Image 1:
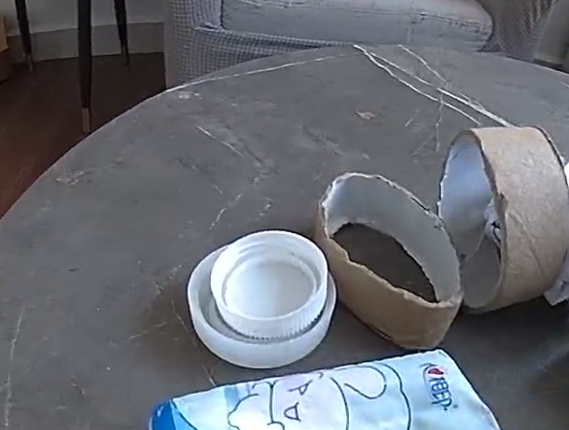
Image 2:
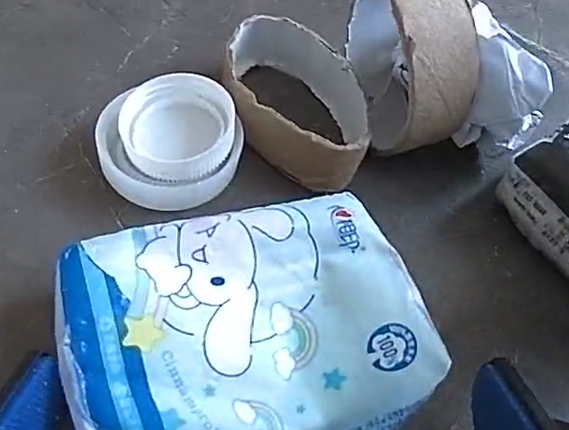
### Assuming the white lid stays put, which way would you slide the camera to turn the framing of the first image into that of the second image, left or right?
right

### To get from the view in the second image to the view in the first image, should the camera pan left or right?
left

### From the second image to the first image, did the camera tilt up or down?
up

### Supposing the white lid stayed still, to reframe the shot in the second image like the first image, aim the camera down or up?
up

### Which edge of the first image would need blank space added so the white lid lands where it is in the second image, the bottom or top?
bottom

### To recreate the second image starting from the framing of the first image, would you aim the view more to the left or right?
right

